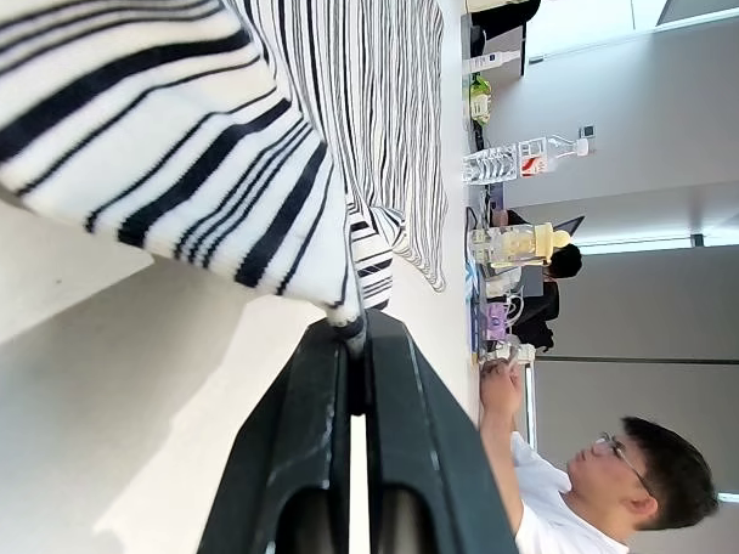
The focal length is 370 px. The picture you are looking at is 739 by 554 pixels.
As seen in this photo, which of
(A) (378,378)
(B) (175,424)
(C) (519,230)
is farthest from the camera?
(C) (519,230)

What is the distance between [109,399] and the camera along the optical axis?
0.083m

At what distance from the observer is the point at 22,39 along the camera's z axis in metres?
0.069

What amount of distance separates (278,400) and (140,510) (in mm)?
58

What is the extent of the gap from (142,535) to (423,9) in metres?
0.481

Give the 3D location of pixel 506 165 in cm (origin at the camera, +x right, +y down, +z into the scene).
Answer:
(28.6, -23.2, 79.5)

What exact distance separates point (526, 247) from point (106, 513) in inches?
32.29

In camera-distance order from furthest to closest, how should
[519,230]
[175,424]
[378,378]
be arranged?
[519,230] → [175,424] → [378,378]

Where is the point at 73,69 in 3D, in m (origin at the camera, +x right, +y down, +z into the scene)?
(-0.061, -0.043, 0.077)

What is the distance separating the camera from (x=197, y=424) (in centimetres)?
10.3

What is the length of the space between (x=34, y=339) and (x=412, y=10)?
15.81 inches

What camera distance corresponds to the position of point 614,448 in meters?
0.810

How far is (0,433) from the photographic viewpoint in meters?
0.064

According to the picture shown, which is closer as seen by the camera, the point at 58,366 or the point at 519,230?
the point at 58,366

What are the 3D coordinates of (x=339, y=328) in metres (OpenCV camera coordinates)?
(-0.006, 0.011, 0.078)

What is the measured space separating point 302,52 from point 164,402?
5.79 inches

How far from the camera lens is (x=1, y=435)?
6.5cm

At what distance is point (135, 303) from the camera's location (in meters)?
0.089

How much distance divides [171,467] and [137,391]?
0.079ft

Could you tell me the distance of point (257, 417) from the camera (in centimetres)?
6.4

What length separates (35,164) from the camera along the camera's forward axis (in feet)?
0.227

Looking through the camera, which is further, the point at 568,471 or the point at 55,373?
the point at 568,471
